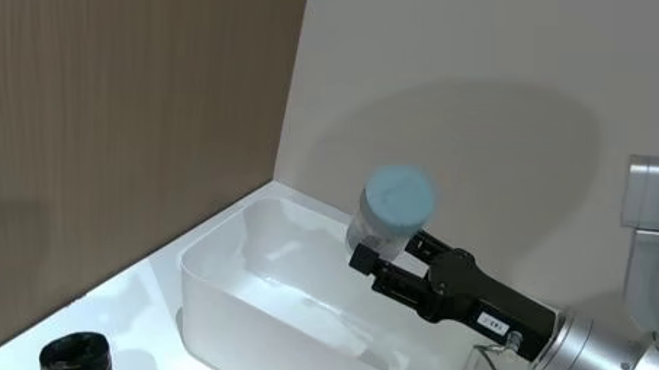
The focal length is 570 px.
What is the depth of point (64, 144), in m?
0.55
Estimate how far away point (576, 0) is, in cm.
65.2
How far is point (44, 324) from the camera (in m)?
0.63
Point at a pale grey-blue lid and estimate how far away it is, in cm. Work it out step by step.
Location: (398, 198)
Endpoints: (362, 200), (434, 200)
Apparent size = 434 − 362 = 72 px
Physical size ≈ 5.2 cm
Depth = focal length × physical size / apparent size = 570 × 5.2 / 72 = 41.2 cm
